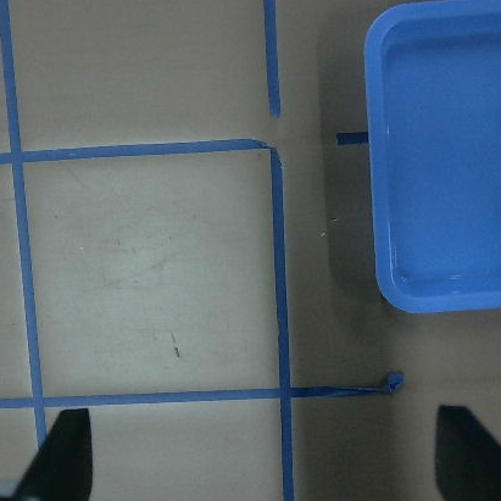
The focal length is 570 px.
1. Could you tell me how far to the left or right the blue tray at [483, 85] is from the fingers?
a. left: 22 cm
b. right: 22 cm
b. right: 22 cm
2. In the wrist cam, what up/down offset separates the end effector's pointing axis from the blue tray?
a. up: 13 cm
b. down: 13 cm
a. up: 13 cm
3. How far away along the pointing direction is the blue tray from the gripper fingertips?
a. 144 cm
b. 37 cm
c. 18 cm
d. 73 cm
b. 37 cm
